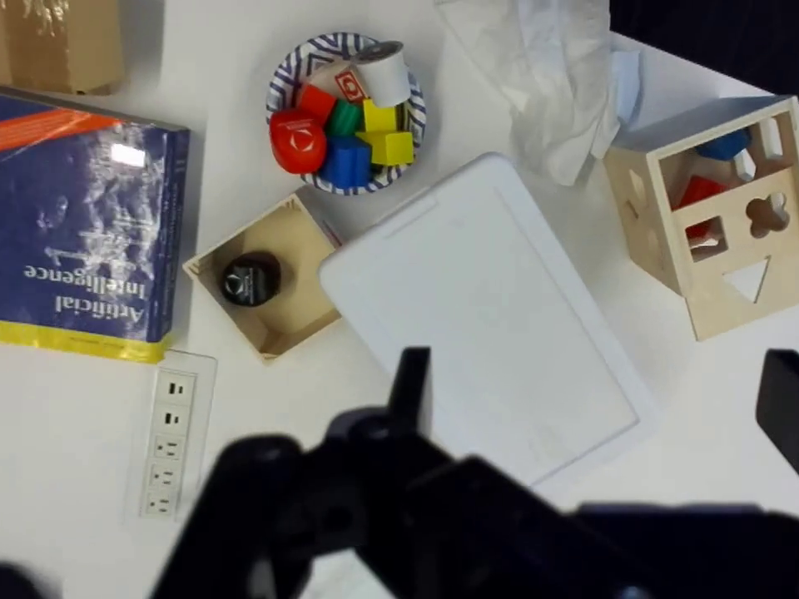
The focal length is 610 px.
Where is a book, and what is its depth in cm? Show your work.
Position in the image: (60, 225)
Endpoints: (51, 349), (75, 103)
Apparent span = sqrt((75 - 51)**2 + (349 - 103)**2) = 247 px
Physical span ~ 24.4 cm
Depth = focal length * physical span / apparent span = 610 * 24.4 / 247 = 60.3 cm
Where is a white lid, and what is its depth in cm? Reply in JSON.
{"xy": [483, 316], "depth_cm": 57.3}
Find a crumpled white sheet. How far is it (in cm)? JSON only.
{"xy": [554, 83], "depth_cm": 61.2}
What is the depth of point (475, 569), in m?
0.09
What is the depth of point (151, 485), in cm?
71.8
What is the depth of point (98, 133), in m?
0.56
